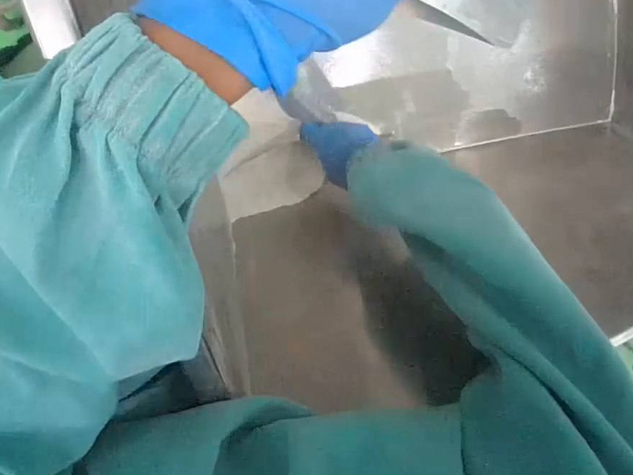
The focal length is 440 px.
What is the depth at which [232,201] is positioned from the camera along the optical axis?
0.582 m

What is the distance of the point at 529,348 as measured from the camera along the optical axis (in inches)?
9.68

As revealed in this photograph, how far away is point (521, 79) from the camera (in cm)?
62.8

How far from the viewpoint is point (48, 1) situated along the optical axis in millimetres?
121

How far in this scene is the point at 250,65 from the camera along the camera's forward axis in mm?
109

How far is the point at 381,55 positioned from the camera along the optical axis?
1.904 feet

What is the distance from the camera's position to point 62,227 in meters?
0.099

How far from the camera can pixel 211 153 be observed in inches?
4.69

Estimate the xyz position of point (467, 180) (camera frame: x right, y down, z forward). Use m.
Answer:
(0.129, -0.048, 0.355)

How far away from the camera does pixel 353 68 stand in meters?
0.578

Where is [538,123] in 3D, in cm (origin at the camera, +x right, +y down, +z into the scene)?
(39.4, -19.8, 68.3)
